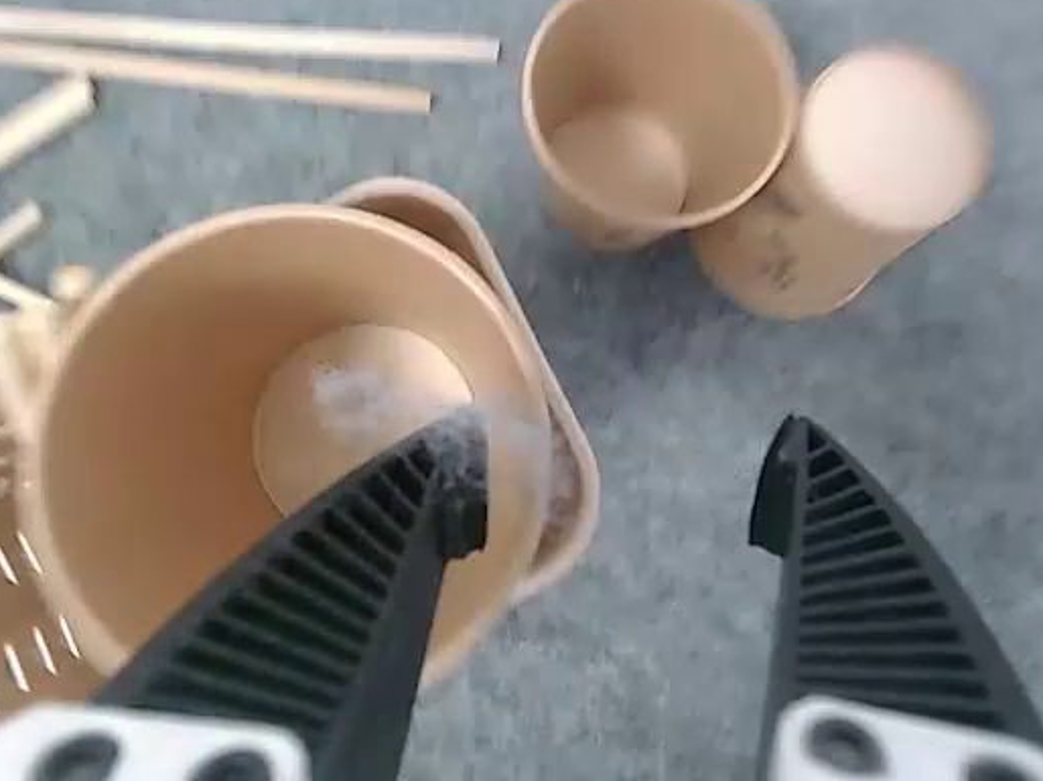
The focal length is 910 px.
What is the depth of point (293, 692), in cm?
8.5
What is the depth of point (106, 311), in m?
0.157
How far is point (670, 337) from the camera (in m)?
0.320
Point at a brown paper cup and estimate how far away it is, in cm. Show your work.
Position in the image: (889, 157)
Edges: (735, 298), (956, 77)
Apparent size = sqrt((956 - 735)^2 + (298 - 77)^2) = 313 px
Physical size: about 9.8 cm
Distance = focal length * physical size / apparent size = 910 * 9.8 / 313 = 28.5 cm
